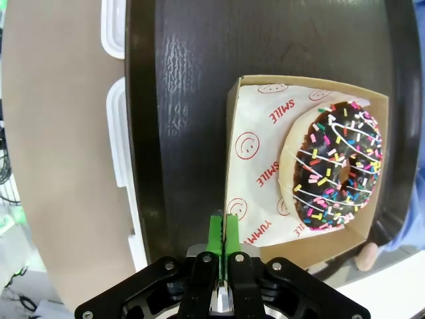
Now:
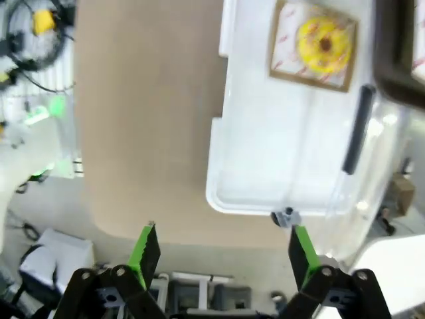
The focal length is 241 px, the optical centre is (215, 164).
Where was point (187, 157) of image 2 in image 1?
[121, 261]
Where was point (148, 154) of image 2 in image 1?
[91, 261]
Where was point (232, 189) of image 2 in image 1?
hidden
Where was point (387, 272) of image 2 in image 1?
hidden
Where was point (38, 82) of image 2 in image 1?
[1, 193]
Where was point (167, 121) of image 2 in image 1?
[97, 236]
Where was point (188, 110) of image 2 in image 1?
[110, 227]
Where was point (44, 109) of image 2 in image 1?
[10, 217]
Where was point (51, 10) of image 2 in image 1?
out of view
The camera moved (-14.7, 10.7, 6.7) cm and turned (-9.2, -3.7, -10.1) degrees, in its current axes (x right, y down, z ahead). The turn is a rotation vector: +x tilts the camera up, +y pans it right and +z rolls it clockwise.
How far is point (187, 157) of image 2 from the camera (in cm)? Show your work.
Match in image 1: (121, 261)
Lens distortion: too large to triangulate
Estimated depth ≈ 43.0 cm
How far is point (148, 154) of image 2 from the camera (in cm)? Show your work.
Match in image 1: (91, 261)
Lens distortion: too large to triangulate
Estimated depth ≈ 42.7 cm
